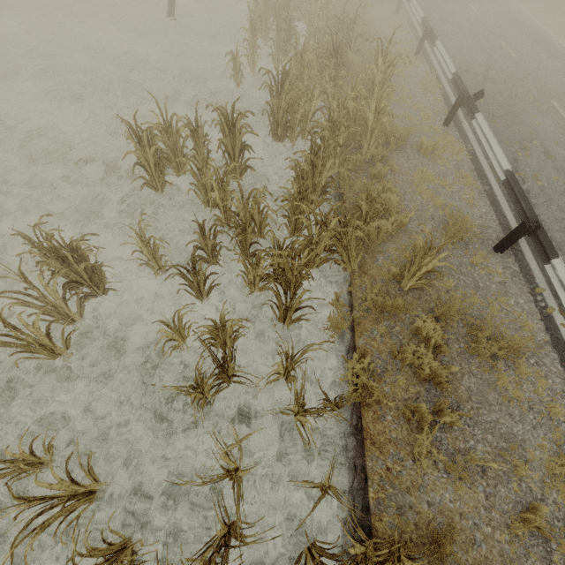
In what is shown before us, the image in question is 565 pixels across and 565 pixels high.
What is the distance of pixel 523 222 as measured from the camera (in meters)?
5.57

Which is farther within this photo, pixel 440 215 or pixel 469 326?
pixel 440 215

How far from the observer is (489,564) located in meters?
3.51

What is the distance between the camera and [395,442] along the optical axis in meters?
4.16

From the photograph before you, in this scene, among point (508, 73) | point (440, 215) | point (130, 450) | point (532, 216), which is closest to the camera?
point (130, 450)

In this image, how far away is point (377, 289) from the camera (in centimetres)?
504

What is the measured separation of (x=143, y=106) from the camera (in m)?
8.72

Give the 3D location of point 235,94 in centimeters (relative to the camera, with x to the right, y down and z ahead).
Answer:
(-158, -627, 944)

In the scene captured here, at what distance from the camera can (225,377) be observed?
3998 mm

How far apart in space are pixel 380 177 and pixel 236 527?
7.43 meters

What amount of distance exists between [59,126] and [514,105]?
14.2 meters

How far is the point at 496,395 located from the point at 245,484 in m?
4.20

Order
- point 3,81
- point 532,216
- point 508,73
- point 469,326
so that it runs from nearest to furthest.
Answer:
point 469,326 → point 532,216 → point 3,81 → point 508,73

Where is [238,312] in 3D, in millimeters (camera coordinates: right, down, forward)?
(-842, 587, 5445)

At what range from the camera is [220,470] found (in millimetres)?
4164

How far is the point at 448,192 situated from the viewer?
283 inches

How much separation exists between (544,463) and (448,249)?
3.95m

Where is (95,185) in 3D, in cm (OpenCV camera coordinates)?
(-454, -235, 687)

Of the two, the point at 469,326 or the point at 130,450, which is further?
the point at 469,326

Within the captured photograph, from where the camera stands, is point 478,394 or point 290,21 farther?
point 290,21

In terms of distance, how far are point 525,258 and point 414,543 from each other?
18.9ft

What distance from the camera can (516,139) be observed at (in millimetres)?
8422

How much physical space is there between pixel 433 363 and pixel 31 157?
10.2m
